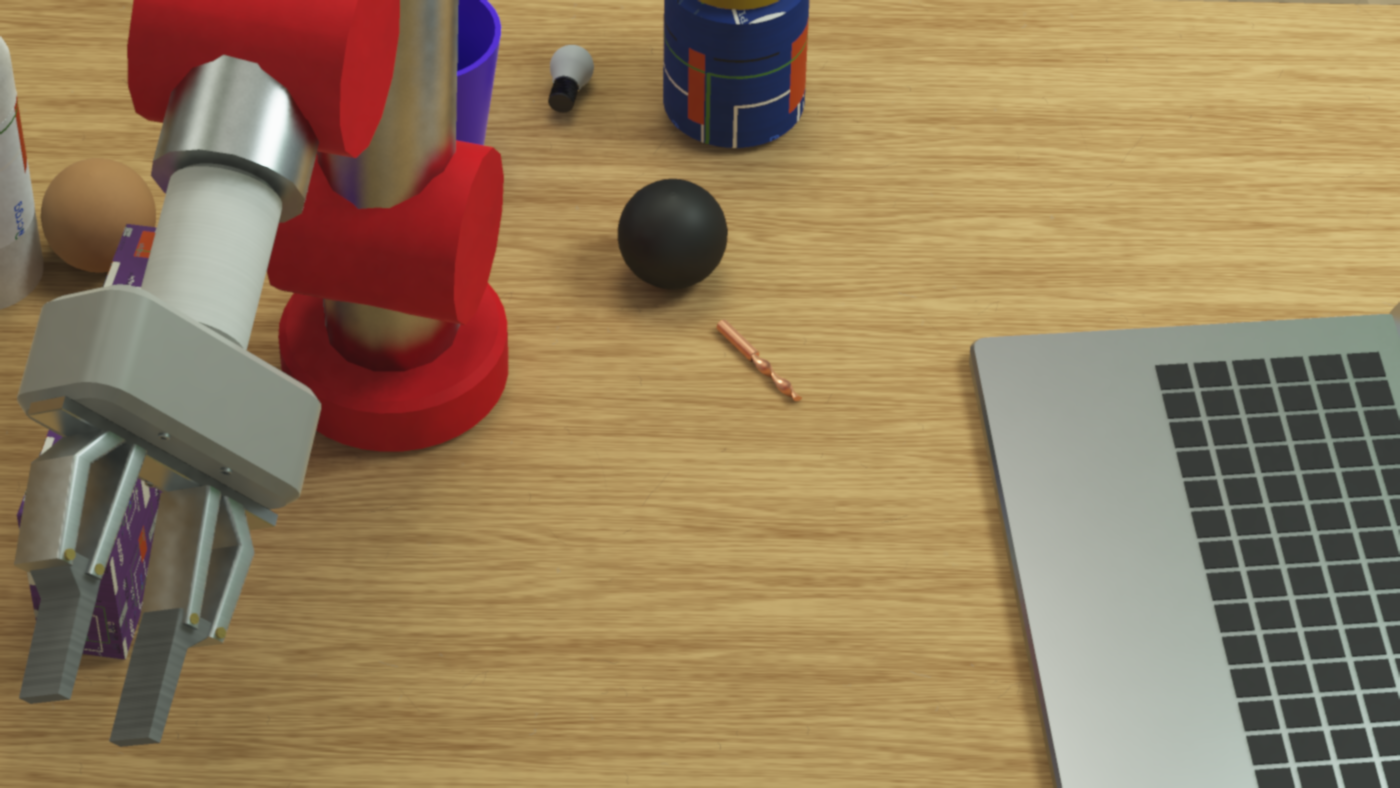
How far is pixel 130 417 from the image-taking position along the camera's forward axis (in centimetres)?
143.4

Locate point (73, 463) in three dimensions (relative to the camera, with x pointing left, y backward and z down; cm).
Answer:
(24.0, -141.9, 2.7)

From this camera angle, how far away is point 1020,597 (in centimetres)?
170.7

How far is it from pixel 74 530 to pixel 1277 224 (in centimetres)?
72.9

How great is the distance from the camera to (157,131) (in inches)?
75.91

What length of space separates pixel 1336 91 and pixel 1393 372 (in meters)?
0.22

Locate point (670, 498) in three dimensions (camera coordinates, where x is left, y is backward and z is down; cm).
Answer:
(1.4, -176.0, 5.0)

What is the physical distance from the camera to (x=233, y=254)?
1484 millimetres

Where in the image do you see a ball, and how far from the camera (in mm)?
(672, 234), 1815 mm

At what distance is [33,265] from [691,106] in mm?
343

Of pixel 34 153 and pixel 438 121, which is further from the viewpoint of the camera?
pixel 34 153

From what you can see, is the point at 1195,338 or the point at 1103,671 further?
the point at 1195,338

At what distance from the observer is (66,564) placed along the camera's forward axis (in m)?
1.41

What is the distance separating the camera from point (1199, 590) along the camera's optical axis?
1710mm

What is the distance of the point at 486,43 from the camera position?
188.5cm

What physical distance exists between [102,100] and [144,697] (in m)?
0.58

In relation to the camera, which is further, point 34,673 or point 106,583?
point 106,583

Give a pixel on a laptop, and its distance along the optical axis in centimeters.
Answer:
(1205,547), 172.6 centimeters

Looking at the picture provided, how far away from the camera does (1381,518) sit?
1.74 metres
